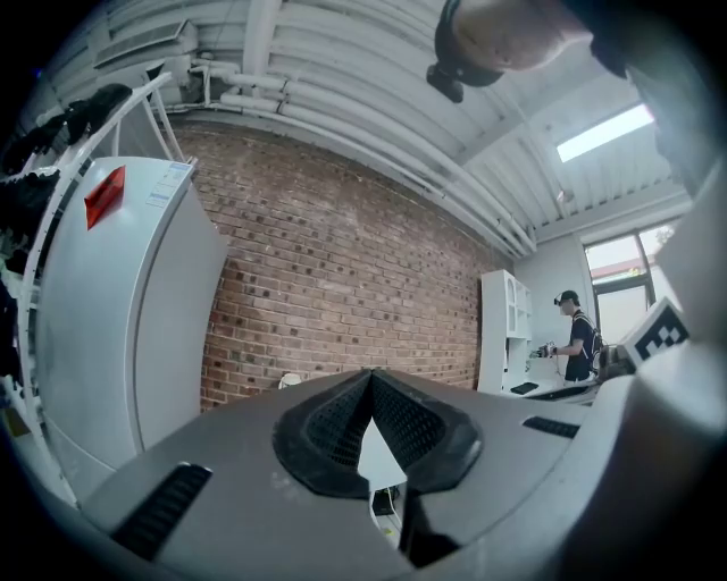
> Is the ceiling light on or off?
It is on.
> How far is the brick wall at column 342, row 285 from where the picture was taken? Give it in centimetres. Answer in JSON.
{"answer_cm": 100.4}
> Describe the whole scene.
A wide fisheye view shows a room with a brick wall, white pipes and a white ribbed ceiling, with dark gripper jaws in the foreground. A tall pale appliance with a red item on it stands at the left beside a white rack holding dark items. On the right, a person in a dark top and headgear stands at a work surface near a window, and part of another person's head appears at the top.
> As seen in the photo, which lies farther from the camera: point column 299, row 208 or point column 515, row 385? Answer in JSON.
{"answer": "point column 515, row 385"}
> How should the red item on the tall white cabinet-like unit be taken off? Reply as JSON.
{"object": "red item", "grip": "pinch lightly by an edge", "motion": "peel or lift away slowly", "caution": "it may be stuck on, so avoid tearing it"}
